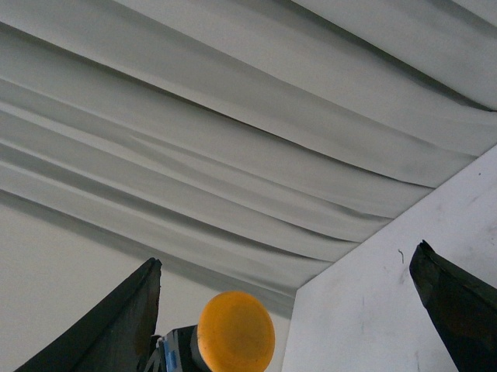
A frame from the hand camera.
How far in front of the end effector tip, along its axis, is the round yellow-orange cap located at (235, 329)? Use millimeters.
8mm.

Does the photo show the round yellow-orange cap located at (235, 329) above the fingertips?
No.

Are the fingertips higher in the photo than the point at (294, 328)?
Yes.

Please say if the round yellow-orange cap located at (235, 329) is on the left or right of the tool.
Left.

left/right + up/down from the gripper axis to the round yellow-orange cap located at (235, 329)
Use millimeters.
Left 14mm and down 48mm.

